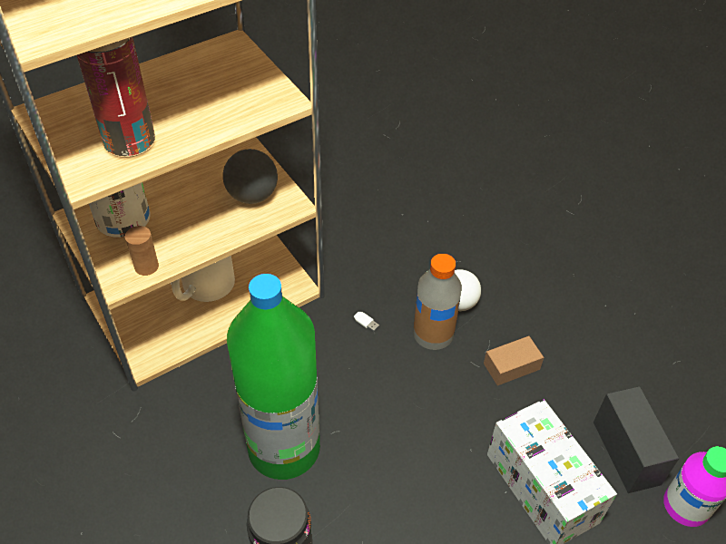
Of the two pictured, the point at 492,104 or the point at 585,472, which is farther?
the point at 492,104

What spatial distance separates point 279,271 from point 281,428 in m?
0.333

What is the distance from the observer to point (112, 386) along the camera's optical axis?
1.058m

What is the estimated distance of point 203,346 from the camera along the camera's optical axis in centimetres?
108.9

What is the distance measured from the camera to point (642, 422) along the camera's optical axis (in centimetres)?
95.9

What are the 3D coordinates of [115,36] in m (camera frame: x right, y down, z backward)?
(-0.211, -0.201, -0.709)

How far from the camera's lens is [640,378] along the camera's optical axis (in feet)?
3.541

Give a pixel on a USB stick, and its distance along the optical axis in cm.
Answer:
(366, 321), 112.2 cm

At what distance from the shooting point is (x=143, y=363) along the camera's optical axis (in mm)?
1071

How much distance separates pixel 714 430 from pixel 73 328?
2.755ft

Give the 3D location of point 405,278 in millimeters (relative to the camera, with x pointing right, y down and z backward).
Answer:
(60, 10, -1180)

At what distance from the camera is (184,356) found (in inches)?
42.46

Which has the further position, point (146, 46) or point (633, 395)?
point (146, 46)

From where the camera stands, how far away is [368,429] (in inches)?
40.36

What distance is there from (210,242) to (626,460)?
0.550 meters

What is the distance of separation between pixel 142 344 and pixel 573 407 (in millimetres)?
563

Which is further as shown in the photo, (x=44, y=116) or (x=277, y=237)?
(x=277, y=237)

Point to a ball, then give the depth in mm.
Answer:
(250, 176), 981 mm

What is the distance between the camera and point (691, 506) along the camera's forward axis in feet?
3.020
